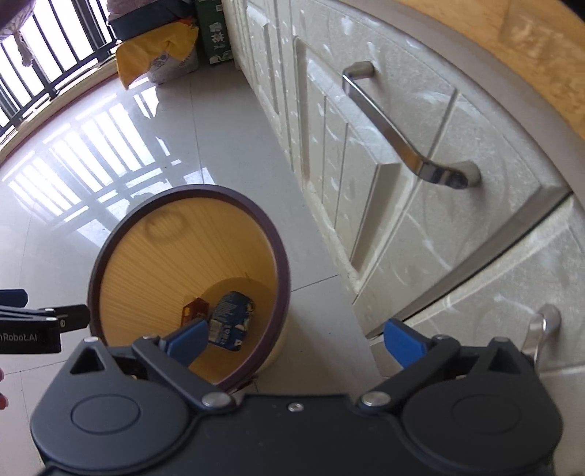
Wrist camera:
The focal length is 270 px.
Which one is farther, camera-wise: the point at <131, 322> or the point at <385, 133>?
I'd go with the point at <131, 322>.
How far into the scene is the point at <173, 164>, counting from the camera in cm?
It's 68.7 centimetres away.
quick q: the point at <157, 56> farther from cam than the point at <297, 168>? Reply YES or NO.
YES
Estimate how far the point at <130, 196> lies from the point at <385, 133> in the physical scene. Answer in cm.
I'd say 75.6 centimetres.
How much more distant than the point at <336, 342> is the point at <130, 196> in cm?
Just about 18.3 centimetres.
